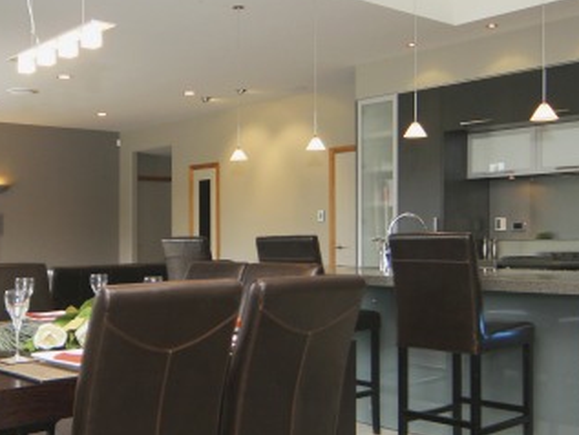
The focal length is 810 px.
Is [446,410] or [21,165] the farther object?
[21,165]

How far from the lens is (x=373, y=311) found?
4.30 metres

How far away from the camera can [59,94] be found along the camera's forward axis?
8448 millimetres

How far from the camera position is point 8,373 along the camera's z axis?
1987mm

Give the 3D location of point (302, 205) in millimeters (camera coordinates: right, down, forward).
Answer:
(122, -123, 8896)

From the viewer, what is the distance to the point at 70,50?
3.01m

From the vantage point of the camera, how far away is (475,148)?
7.02 m

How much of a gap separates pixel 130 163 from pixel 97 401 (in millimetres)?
9875

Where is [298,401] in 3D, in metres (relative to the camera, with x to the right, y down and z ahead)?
(0.02, 0.50, 2.17)

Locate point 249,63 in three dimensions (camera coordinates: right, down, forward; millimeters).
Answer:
(-373, -1364, 7270)

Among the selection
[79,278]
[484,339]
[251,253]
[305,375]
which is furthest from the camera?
[251,253]

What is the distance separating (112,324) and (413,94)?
5721mm

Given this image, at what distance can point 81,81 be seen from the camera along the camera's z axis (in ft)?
25.6

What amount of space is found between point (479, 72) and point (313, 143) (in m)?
1.53

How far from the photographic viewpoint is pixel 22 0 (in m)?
5.24

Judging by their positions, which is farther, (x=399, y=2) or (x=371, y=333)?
(x=399, y=2)

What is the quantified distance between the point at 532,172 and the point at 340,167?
2.38 m

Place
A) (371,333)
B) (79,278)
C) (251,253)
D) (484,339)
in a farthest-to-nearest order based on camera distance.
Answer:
(251,253) → (79,278) → (371,333) → (484,339)

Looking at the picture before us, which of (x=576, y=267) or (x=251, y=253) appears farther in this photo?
(x=251, y=253)

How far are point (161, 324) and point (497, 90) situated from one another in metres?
5.28

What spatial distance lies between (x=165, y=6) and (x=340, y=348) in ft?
12.4

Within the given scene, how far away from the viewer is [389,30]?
631cm

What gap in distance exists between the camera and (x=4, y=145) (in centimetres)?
1038
